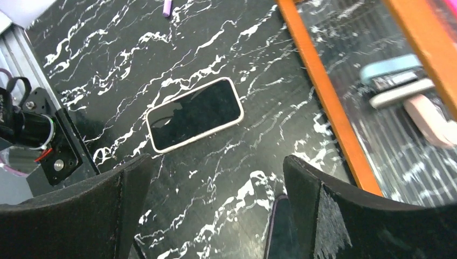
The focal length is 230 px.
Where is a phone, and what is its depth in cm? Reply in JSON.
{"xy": [203, 110], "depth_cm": 35.5}
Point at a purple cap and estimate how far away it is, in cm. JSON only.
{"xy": [165, 11], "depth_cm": 41.8}
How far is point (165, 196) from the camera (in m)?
0.354
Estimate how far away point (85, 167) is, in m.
0.400
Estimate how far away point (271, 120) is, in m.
0.338
